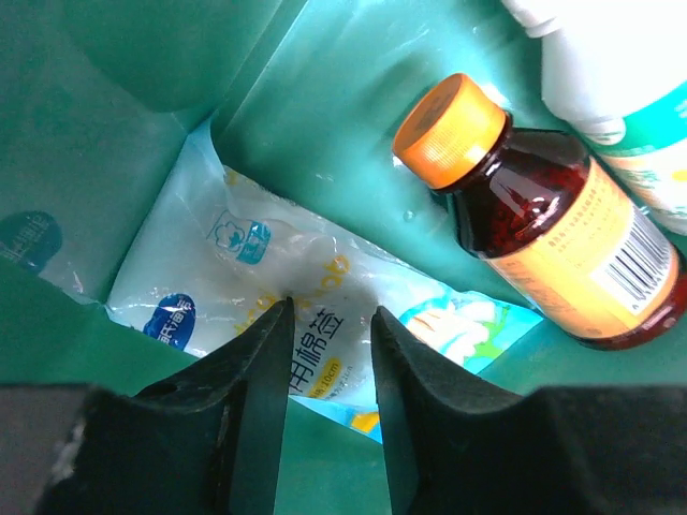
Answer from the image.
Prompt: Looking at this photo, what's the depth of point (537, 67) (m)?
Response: Around 0.131 meters.

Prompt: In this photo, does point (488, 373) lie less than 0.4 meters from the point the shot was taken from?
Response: Yes.

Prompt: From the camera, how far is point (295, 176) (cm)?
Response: Around 14.8 centimeters.

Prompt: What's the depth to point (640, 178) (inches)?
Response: Around 4.5 inches.

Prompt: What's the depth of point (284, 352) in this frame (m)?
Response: Around 0.130 meters.

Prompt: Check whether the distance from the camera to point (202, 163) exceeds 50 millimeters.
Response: Yes.

